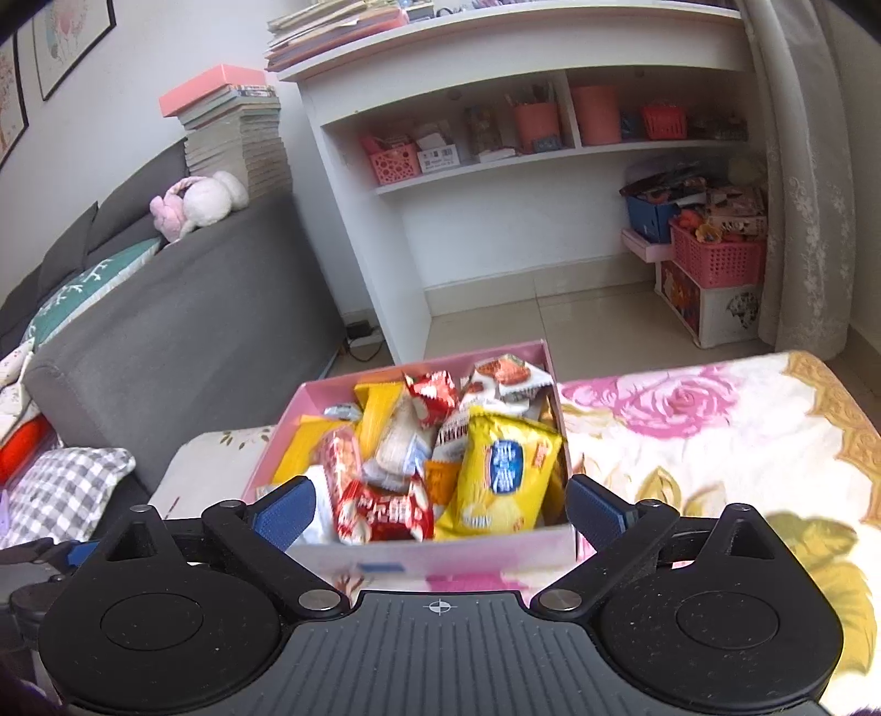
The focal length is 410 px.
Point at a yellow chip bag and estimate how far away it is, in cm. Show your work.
Position in the image: (501, 473)
Edge pixels: (459, 472), (543, 498)
Span in pixels = √((543 - 459)² + (498 - 472)²) = 88 px
Real span ≈ 5.3 cm
Distance = focal length × real span / span in pixels = 410 × 5.3 / 88 = 24.7 cm
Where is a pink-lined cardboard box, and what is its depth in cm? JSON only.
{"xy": [440, 557], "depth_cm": 22.7}
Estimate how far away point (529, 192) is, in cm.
101.2
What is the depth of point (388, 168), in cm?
85.1
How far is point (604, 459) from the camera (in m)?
0.29
